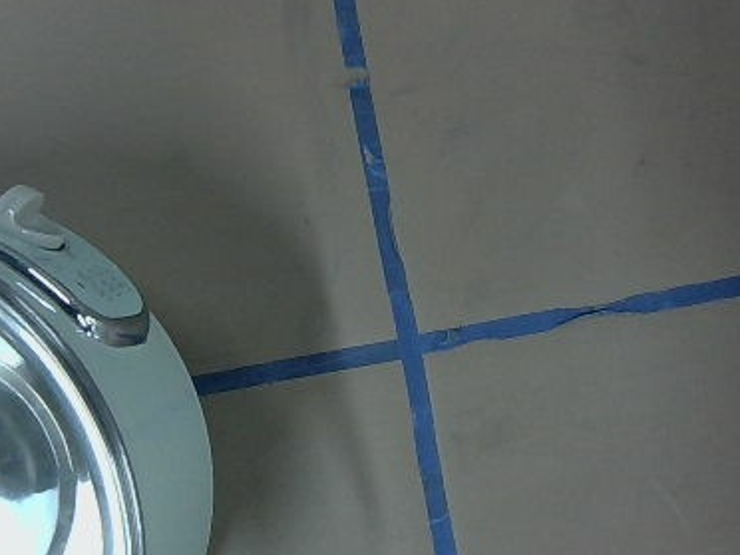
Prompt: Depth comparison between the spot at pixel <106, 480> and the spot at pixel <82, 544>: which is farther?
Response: spot at pixel <82, 544>

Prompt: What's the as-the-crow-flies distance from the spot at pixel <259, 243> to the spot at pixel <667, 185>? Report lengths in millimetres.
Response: 195

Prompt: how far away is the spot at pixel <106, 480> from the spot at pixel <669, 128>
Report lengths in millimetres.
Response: 295

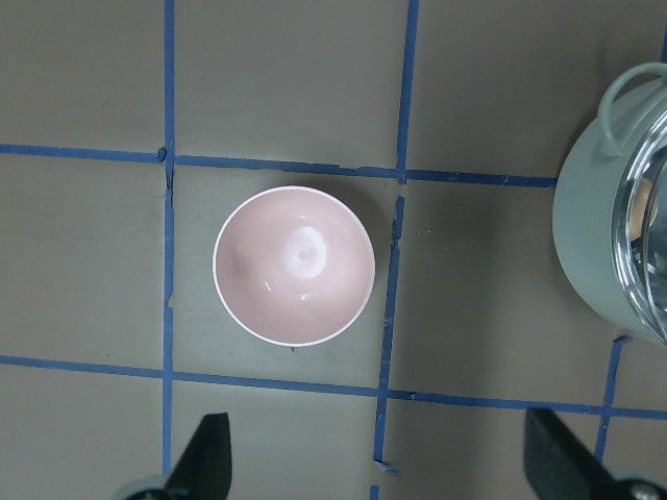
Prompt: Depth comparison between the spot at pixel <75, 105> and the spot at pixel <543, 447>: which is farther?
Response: spot at pixel <75, 105>

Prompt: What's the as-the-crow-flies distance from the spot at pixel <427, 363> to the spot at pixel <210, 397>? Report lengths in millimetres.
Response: 245

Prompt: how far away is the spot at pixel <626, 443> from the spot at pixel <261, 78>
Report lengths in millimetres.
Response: 546

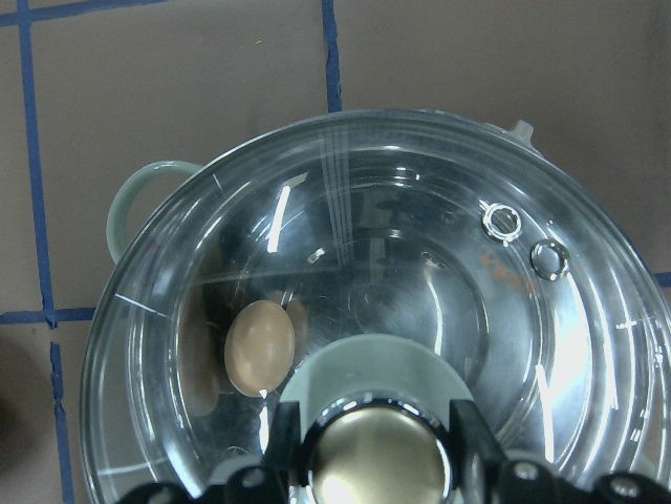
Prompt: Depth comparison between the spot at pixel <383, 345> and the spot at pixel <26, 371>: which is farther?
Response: spot at pixel <26, 371>

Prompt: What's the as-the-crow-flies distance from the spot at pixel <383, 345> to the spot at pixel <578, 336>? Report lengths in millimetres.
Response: 120

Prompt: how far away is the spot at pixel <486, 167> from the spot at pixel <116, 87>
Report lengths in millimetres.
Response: 297

